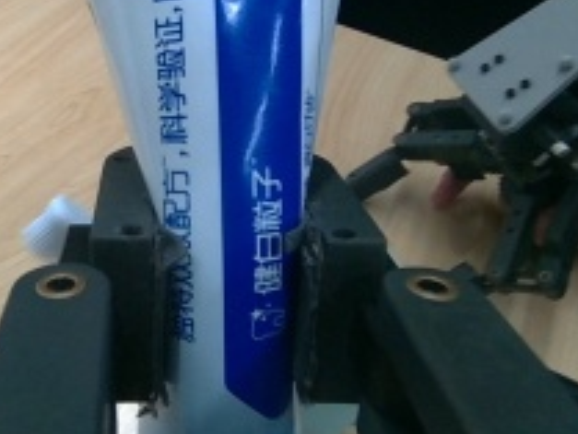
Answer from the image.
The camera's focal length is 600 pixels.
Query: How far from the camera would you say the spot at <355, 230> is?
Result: 3.3 inches
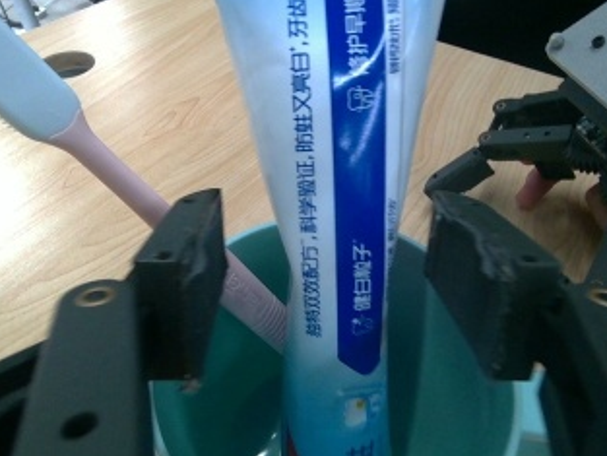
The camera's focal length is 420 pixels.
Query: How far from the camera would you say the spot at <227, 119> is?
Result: 13.0 inches
